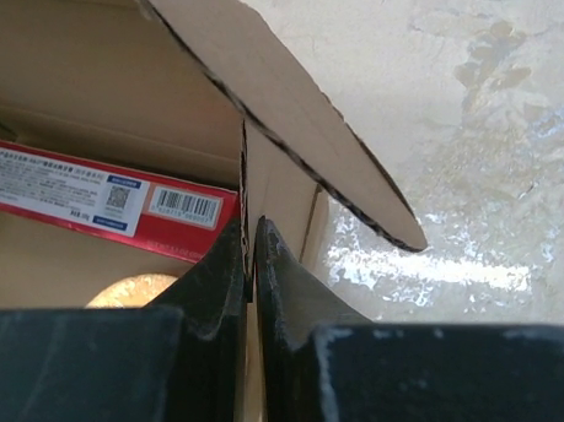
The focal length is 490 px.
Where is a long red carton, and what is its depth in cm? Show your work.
Pixel: (151, 212)
Edge pixels: (94, 235), (111, 166)
Size in the image = √((111 - 94)² + (235 - 166)²) = 71 px
Physical size ≈ 4.5 cm
Depth = focal length · physical size / size in the image = 490 · 4.5 / 71 = 31.1 cm
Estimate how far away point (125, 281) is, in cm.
29.1
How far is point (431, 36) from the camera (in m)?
0.347
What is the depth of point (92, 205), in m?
0.307
